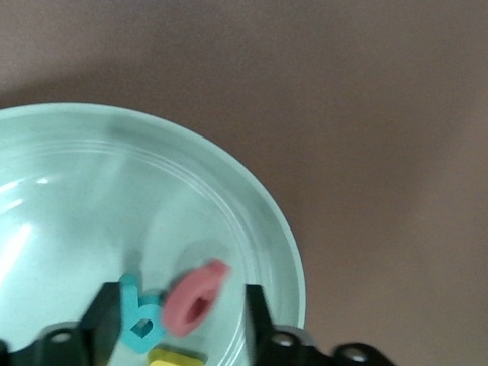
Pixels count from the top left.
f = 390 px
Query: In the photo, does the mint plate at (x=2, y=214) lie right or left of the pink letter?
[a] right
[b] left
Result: [b] left
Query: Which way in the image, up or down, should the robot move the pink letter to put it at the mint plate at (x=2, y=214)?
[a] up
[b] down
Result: [a] up
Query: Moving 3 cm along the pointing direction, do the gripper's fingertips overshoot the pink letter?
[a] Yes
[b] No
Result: [a] Yes
